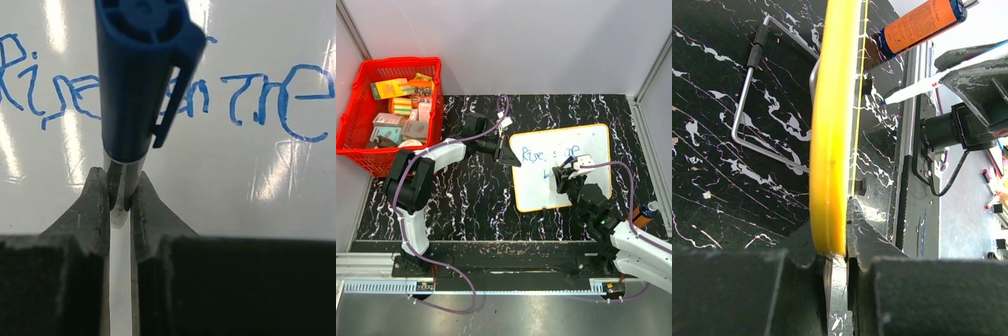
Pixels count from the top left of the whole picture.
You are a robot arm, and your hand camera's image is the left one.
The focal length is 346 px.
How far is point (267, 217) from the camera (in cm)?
19.2
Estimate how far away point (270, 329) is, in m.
0.030
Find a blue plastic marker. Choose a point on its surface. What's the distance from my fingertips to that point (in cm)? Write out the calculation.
Where the fingertips would meet: pixel (123, 180), depth ≈ 14.9 cm
Blue plastic marker: pixel (142, 53), depth ≈ 4.5 cm
Forward = object depth − fingertip depth = 4.5 − 14.9 = -10.4 cm
Right of the fingertips ≈ 0.4 cm
Down from the fingertips ≈ -3.0 cm
Distance = √(forward² + right² + down²) = √((-10.4)² + 0.4² + (-3.0)²) = 10.8 cm
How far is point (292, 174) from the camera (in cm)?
18.8
